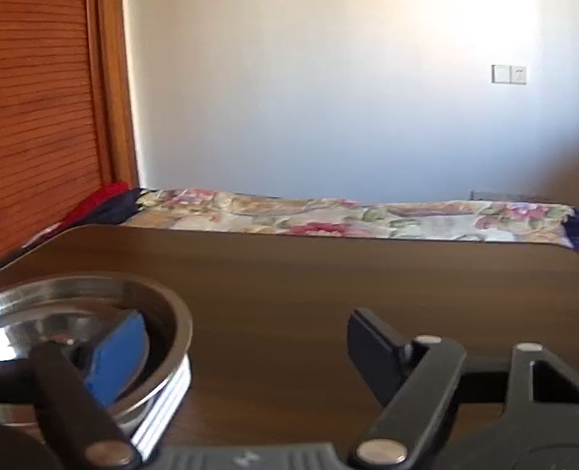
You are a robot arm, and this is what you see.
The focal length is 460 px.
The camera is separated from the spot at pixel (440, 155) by 2.10m.
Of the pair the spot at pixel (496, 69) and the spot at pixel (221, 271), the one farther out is the spot at pixel (496, 69).
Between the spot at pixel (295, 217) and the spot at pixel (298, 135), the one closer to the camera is the spot at pixel (295, 217).
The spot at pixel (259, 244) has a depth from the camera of 0.55m.
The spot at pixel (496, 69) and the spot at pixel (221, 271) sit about 1.91m from each other.
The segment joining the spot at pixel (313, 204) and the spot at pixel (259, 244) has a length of 1.00m.
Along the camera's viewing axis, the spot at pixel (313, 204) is 1.54m out.
